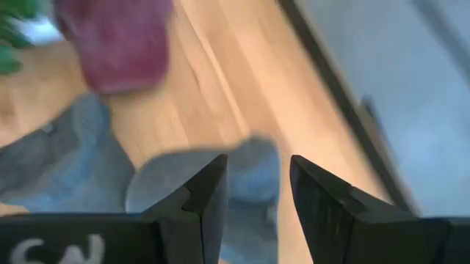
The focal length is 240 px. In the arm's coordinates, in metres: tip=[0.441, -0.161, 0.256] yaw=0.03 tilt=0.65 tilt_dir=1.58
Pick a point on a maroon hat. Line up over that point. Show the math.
Maroon hat: at (117, 40)
Spot straight below the gripper: (237, 193)
Error right in the image ≈ -0.182 m
Error up in the image ≈ 0.222 m
Image right, in the arm's axes = (cos(yaw), sin(yaw)) = (cos(0.03), sin(0.03)) = (1.000, 0.030)
Image up, in the arm's axes = (-sin(yaw), cos(yaw)) = (-0.030, 1.000)
Move = error right × image right + error up × image up = -0.182 × (1.000, 0.030) + 0.222 × (-0.030, 1.000) = (-0.189, 0.217) m
New position = tip + move = (0.441, -0.161) + (-0.189, 0.217) = (0.252, 0.056) m
Distance to move = √((-0.189)² + 0.217²) = 0.288 m
Lined up before the move (within 0.02 m)? 0.288 ≥ 0.02, so no
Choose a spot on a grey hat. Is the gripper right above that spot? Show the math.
Grey hat: at (242, 176)
Spot straight below the gripper: (237, 193)
Error right in the image ≈ 0.006 m
Error up in the image ≈ 0.024 m
Image right, in the arm's axes = (cos(yaw), sin(yaw)) = (cos(0.03), sin(0.03)) = (1.000, 0.030)
Image up, in the arm's axes = (-sin(yaw), cos(yaw)) = (-0.030, 1.000)
Move = error right × image right + error up × image up = 0.006 × (1.000, 0.030) + 0.024 × (-0.030, 1.000) = (0.005, 0.024) m
New position = tip + move = (0.441, -0.161) + (0.005, 0.024) = (0.446, -0.137) m
Distance to move = √(0.005² + 0.024²) = 0.025 m
Lined up (within 0.02 m)? 0.025 ≥ 0.02, so no
